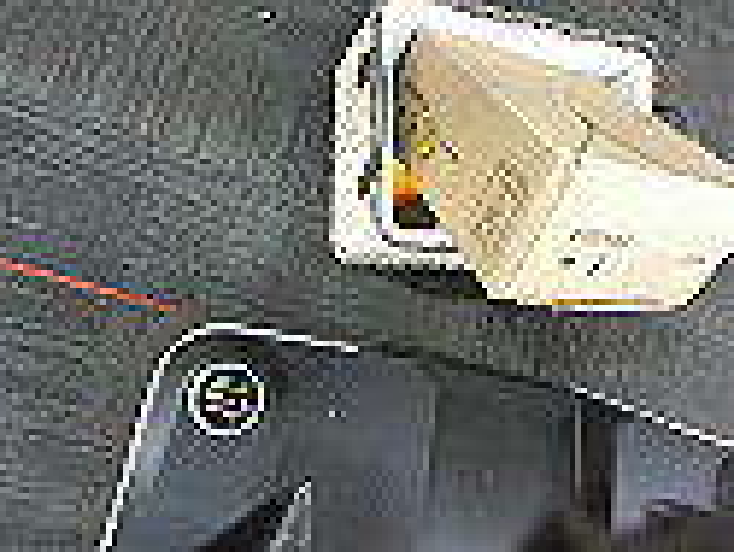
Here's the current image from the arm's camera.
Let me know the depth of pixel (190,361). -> It's roughly 391 millimetres from the lens.
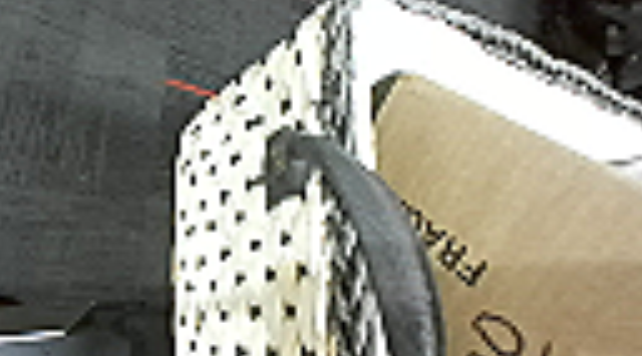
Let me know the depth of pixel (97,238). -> It's roughly 765 millimetres from the lens.
